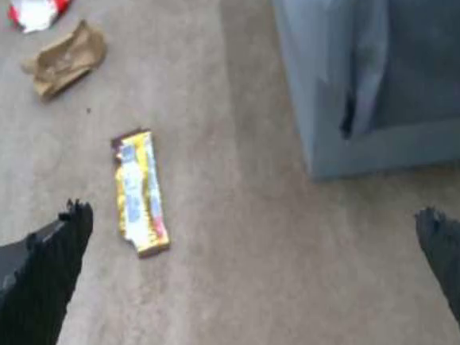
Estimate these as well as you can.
Hey, how wide's the yellow-brown wrapper near [140, 193]?

7.8 cm

Measure longest side of the yellow-brown wrapper near [140, 193].

20.9 cm

